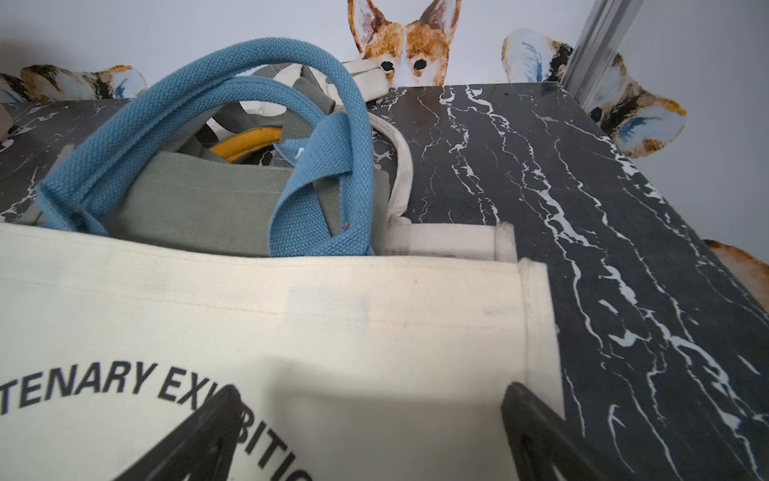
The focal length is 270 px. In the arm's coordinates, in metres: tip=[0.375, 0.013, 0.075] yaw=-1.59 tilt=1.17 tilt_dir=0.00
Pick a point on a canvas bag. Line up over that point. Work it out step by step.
Canvas bag: at (333, 325)
Spot straight below the gripper: (376, 405)
Gap right in the image ~ -0.019 m
Gap up in the image ~ 0.027 m
Image right, in the arm's axes = (cos(yaw), sin(yaw)) = (cos(-1.59), sin(-1.59)) = (-0.019, -1.000)
Image up, in the arm's axes = (-sin(yaw), cos(yaw)) = (1.000, -0.019)
Move = gap right * image right + gap up * image up = -0.019 * (-0.019, -1.000) + 0.027 * (1.000, -0.019) = (0.027, 0.018) m
Goal = tip + move = (0.375, 0.013) + (0.027, 0.018) = (0.402, 0.031) m
Distance to move = sqrt(0.027**2 + 0.018**2) = 0.032 m
Lined up before the move (within 0.02 m)? 0.032 >= 0.02, so no
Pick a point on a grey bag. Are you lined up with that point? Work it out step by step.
Grey bag: at (216, 203)
Spot straight below the gripper: (376, 405)
Gap right in the image ~ -0.091 m
Gap up in the image ~ 0.091 m
Image right, in the arm's axes = (cos(yaw), sin(yaw)) = (cos(-1.59), sin(-1.59)) = (-0.019, -1.000)
Image up, in the arm's axes = (-sin(yaw), cos(yaw)) = (1.000, -0.019)
Move = gap right * image right + gap up * image up = -0.091 * (-0.019, -1.000) + 0.091 * (1.000, -0.019) = (0.093, 0.089) m
Goal = tip + move = (0.375, 0.013) + (0.093, 0.089) = (0.468, 0.102) m
Distance to move = sqrt(0.093**2 + 0.089**2) = 0.129 m
Lined up (within 0.02 m)? 0.129 >= 0.02, so no
